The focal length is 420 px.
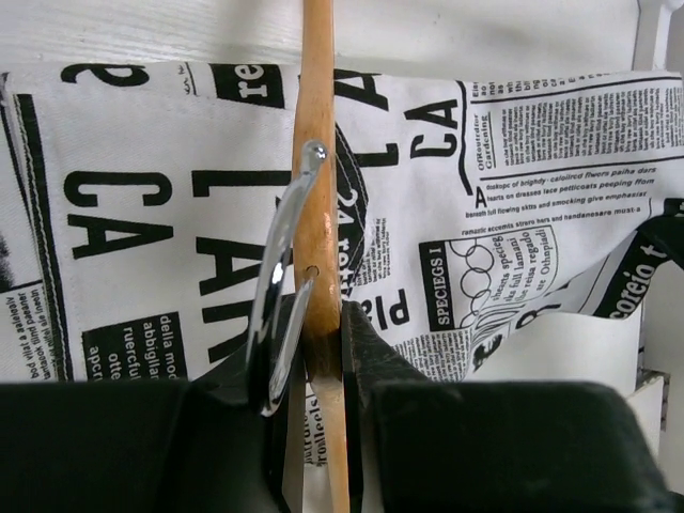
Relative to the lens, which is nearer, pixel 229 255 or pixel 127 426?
pixel 127 426

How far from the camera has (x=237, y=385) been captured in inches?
2.93

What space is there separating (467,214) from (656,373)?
553 millimetres

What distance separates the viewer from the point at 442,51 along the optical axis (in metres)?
0.300

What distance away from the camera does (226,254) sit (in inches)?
8.18

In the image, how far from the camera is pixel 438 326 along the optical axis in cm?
26.6

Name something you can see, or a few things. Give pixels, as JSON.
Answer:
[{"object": "hanger", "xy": [316, 128]}]

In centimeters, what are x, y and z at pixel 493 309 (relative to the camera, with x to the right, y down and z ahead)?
(10.0, 3.1, 28.0)

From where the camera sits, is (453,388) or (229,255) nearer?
(453,388)

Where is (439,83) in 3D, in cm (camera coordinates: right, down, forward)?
(5.8, -10.9, 25.4)

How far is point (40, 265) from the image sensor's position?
17.5 cm

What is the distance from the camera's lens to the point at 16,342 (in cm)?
17.8

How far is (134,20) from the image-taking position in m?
0.188

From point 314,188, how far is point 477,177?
0.173 m

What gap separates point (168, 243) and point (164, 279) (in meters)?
0.017

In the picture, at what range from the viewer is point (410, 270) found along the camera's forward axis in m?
0.257

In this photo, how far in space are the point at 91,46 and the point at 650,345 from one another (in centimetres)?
75.0

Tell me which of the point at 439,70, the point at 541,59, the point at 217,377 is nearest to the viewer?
the point at 217,377
